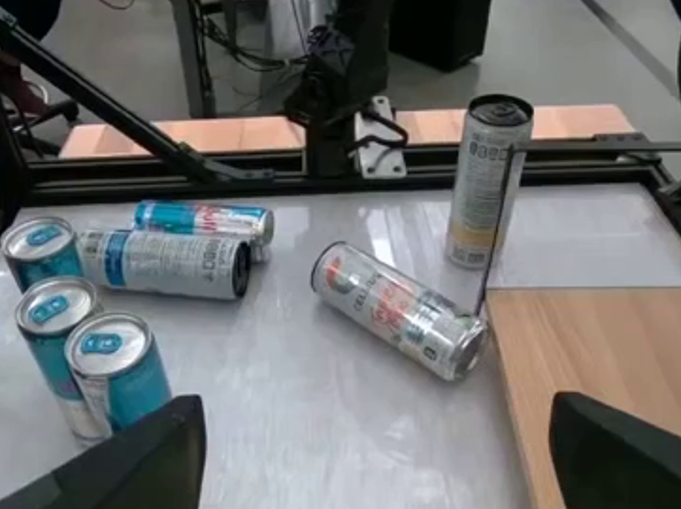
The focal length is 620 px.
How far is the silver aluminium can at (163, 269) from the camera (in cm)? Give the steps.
Actual size ≈ 5.3 cm
Edge pixels: (162, 293), (166, 234)
Size in pixels = √((166 − 162)² + (293 − 234)²) = 59 px
Distance from the camera = focal length × actual size / size in pixels = 620 × 5.3 / 59 = 55.7 cm
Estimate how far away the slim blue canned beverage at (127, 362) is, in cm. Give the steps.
Actual size ≈ 5.0 cm
Edge pixels: (79, 387), (157, 348)
Size in pixels = √((157 − 79)² + (387 − 348)²) = 87 px
Distance from the camera = focal length × actual size / size in pixels = 620 × 5.0 / 87 = 35.6 cm
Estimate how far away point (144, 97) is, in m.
2.415
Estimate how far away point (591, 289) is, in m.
0.517
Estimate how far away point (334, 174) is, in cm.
69.4
